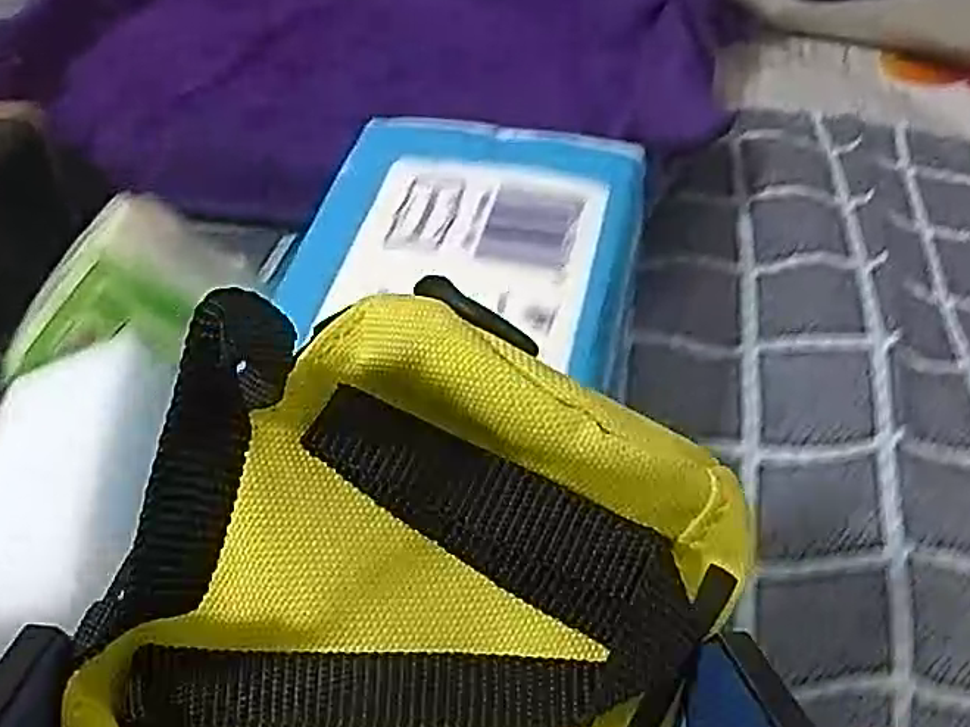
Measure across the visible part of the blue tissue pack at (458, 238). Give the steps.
Physical size ≈ 8.9 cm
Edge pixels: (317, 211), (632, 271)
Size in the image = √((632 − 317)² + (271 − 211)²) = 321 px
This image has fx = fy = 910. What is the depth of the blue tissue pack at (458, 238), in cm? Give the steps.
Distance from the camera = focal length × physical size ÷ size in the image = 910 × 8.9 ÷ 321 = 25.2 cm
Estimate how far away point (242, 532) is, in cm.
11.5
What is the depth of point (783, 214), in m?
0.307
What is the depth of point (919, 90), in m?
0.364
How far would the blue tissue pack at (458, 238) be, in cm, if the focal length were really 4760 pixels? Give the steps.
Distance from the camera = focal length × physical size ÷ size in the image = 4760 × 8.9 ÷ 321 = 132.0 cm
